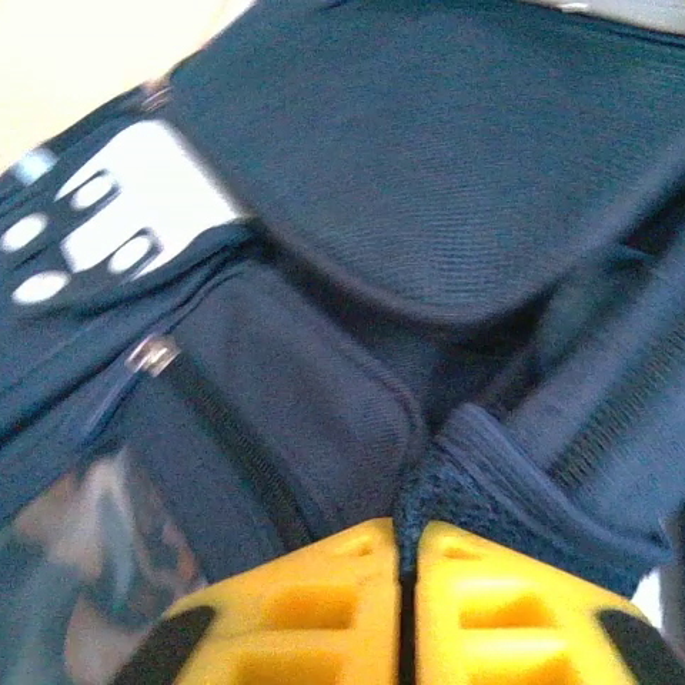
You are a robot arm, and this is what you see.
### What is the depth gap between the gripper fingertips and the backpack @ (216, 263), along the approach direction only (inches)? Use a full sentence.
Along the tool axis, the backpack @ (216, 263) sits beyond the tool tip by 4.6 inches.

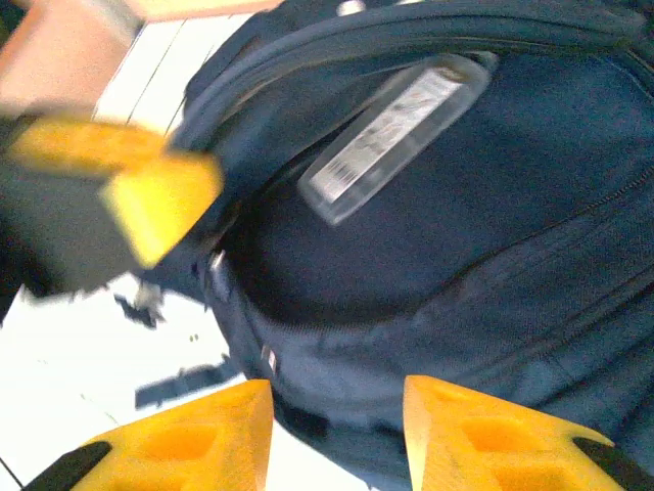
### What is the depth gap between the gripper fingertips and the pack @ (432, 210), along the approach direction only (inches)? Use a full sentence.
Along the tool axis, the pack @ (432, 210) sits beyond the tool tip by 5.4 inches.

